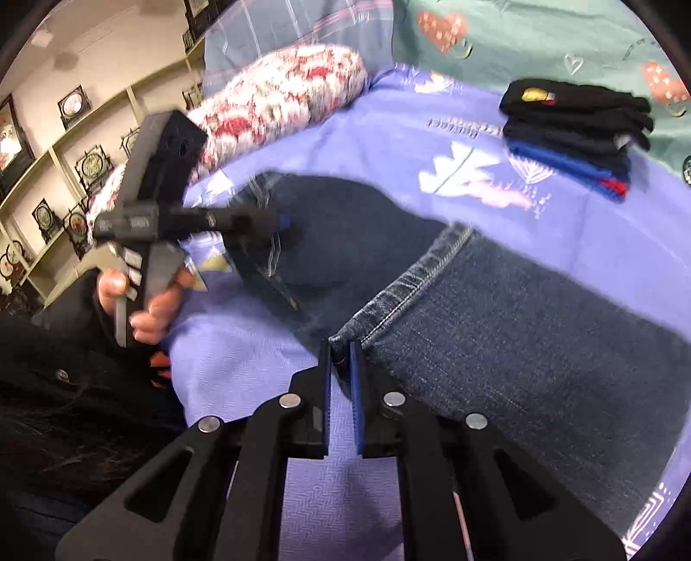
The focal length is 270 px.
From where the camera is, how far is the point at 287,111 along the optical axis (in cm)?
55.1

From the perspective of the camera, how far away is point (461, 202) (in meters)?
0.304

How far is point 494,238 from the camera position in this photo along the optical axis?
0.835 feet

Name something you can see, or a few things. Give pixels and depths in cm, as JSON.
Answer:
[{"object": "floral pillow", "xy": [281, 95], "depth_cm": 54.3}]

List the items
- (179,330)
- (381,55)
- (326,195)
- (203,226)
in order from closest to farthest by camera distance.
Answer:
(203,226) < (179,330) < (326,195) < (381,55)

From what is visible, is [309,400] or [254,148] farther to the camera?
[254,148]

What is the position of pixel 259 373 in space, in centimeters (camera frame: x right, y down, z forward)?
(-6.2, 6.9, 18.5)

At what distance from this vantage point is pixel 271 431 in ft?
0.208

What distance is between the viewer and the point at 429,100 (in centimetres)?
49.8

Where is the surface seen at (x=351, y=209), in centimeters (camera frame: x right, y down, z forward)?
(0.9, -7.0, 24.9)

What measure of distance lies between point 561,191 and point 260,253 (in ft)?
1.355

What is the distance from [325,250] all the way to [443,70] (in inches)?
28.24

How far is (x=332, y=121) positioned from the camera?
0.562 metres

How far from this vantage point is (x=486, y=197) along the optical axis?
0.300 meters

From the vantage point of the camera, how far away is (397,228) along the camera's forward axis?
230 millimetres

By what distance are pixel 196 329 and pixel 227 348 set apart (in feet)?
0.141

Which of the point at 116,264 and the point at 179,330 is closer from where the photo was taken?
the point at 116,264

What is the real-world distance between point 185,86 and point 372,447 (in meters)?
2.694
